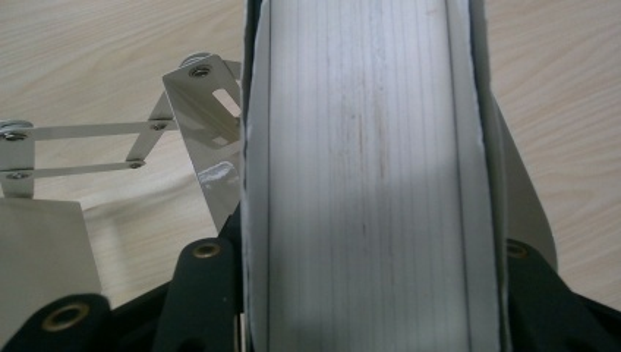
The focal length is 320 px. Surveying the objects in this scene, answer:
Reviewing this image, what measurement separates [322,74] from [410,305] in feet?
0.16

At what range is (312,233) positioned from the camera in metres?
0.06

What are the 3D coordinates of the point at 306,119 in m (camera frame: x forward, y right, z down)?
(0.067, -0.001, -0.012)

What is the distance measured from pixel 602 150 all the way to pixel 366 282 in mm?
331

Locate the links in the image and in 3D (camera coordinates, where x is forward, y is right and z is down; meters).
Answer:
[87, 131], at (0.145, -0.103, -0.021)

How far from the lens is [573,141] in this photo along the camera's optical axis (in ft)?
0.92

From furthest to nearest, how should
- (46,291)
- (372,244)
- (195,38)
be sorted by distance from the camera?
1. (195,38)
2. (46,291)
3. (372,244)

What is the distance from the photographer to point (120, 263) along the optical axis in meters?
0.27

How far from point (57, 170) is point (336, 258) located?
19.0 centimetres

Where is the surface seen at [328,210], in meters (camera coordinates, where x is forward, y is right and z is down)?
(0.065, 0.004, 0.007)

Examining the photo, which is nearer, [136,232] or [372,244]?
[372,244]

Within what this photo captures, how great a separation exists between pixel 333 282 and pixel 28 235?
22.4 centimetres

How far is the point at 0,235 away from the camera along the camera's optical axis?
0.18m

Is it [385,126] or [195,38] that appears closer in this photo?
[385,126]

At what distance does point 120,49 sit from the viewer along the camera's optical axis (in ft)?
0.94

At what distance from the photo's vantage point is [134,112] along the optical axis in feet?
0.92

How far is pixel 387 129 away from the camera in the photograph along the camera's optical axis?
6.5cm

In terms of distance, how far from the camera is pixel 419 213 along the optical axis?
0.06 m
